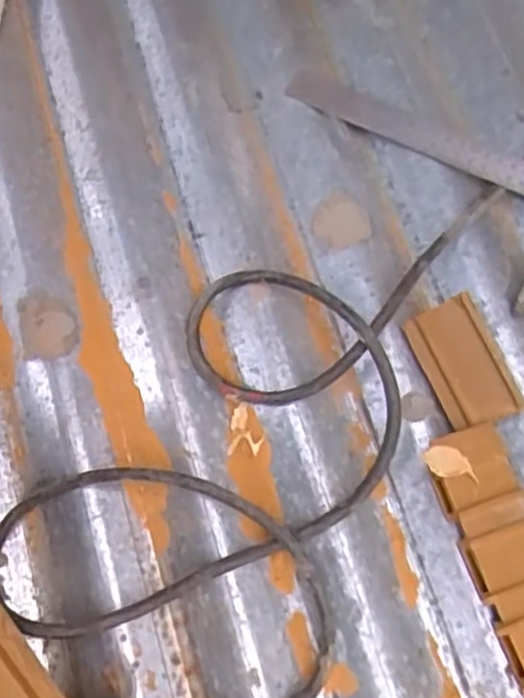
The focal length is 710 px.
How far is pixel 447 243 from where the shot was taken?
506 millimetres

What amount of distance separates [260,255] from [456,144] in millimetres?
166

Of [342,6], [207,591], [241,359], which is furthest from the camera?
[342,6]

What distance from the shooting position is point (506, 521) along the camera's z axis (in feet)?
1.451

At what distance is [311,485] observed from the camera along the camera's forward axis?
0.464m

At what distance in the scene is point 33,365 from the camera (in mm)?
494

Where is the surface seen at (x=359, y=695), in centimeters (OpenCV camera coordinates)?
(5.9, 21.0, 43.3)

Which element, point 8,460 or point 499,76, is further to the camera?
point 499,76

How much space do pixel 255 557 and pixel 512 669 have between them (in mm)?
166

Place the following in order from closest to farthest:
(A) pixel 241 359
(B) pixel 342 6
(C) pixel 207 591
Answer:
1. (C) pixel 207 591
2. (A) pixel 241 359
3. (B) pixel 342 6

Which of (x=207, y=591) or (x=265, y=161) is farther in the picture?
(x=265, y=161)

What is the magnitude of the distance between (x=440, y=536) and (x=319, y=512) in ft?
0.257

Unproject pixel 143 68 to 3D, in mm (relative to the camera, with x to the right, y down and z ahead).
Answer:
(-96, -227, 568)

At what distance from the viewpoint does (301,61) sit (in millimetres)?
554

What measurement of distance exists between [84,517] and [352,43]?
0.402 m

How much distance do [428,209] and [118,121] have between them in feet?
0.808

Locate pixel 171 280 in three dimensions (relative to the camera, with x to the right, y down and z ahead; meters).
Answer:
(-0.066, -0.050, 0.512)

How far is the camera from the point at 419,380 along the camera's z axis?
0.492 metres

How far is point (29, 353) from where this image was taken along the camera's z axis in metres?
0.497

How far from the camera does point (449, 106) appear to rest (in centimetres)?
54.1

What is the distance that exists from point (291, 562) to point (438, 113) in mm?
342

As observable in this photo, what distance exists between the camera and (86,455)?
47.2 cm
